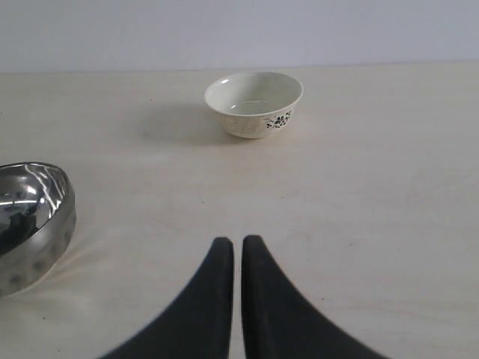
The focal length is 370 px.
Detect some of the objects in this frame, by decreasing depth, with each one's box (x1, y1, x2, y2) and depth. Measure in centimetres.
white ceramic bowl: [204, 72, 303, 138], 52.1 cm
silver metal bowl: [0, 162, 76, 297], 36.6 cm

